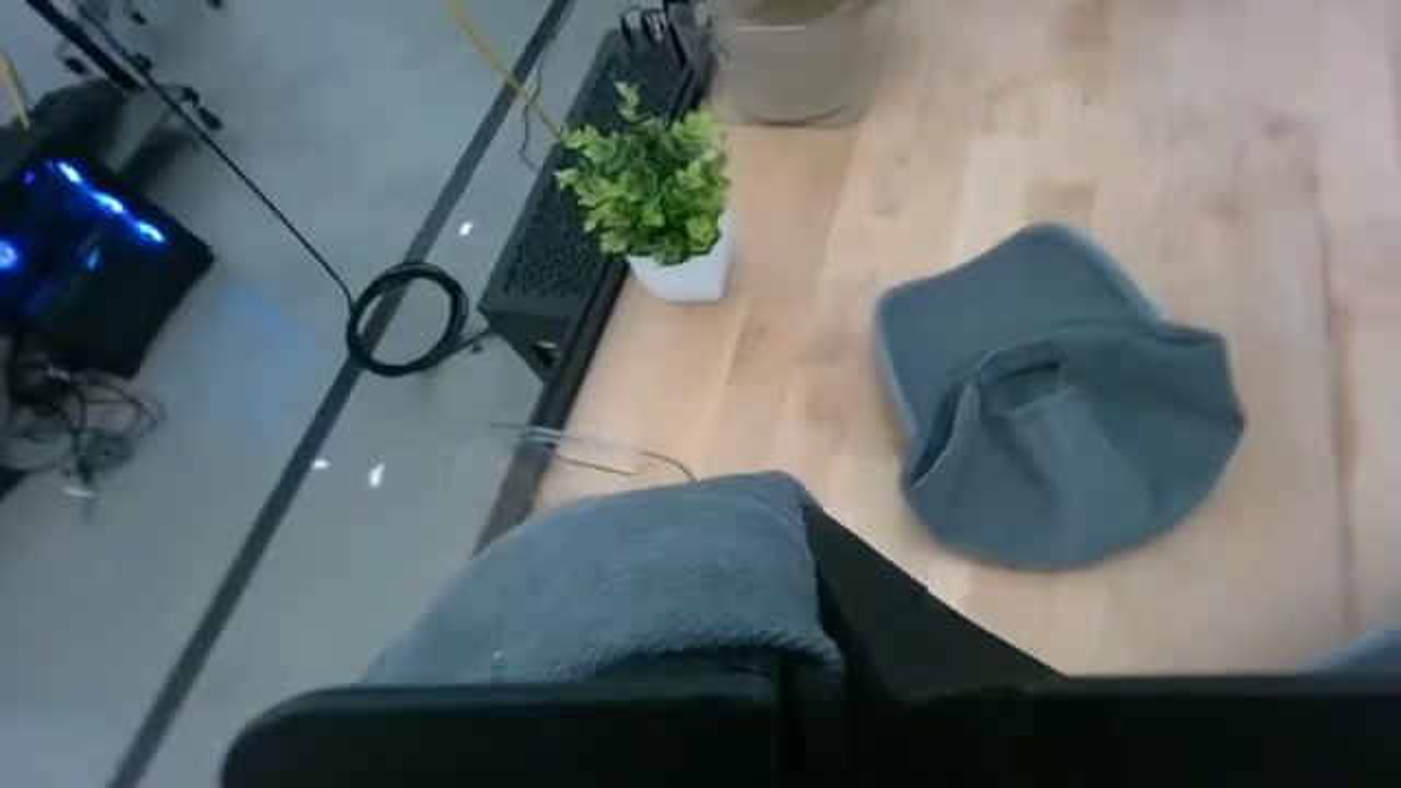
[request] Were the grey hat and the potted plant swapped, would the camera then see the grey hat to the right or left of the potted plant?
a: left
b: right
[reply] a
[request] Sliding the camera sideways to get the grey hat out of the shot quickest, which way should it move, right or left?
a: left
b: right
[reply] a
